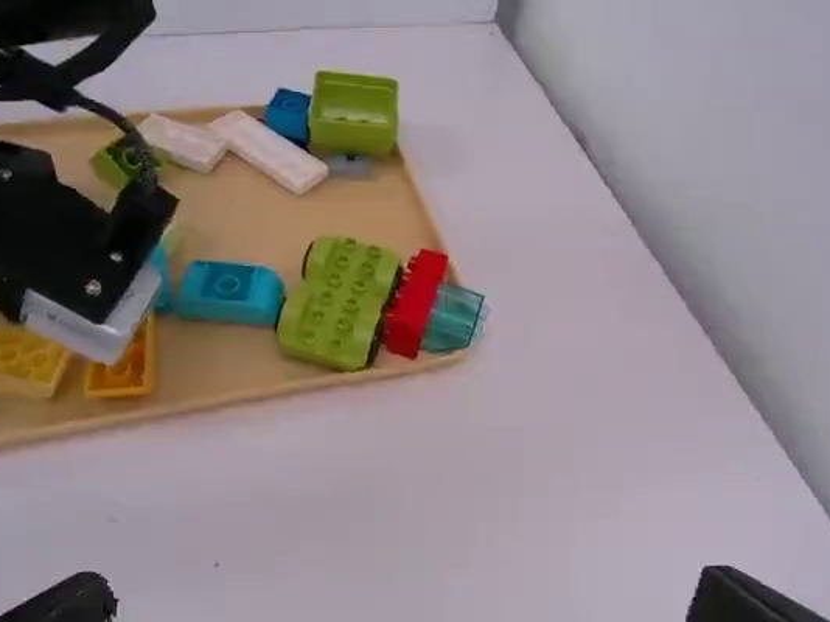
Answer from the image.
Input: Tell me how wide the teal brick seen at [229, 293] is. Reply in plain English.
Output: Edge to edge, the teal brick seen at [229, 293] spans 38 mm.
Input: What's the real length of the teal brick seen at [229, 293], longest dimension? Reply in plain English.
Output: Measured along its longest side, the teal brick seen at [229, 293] is about 61 mm.
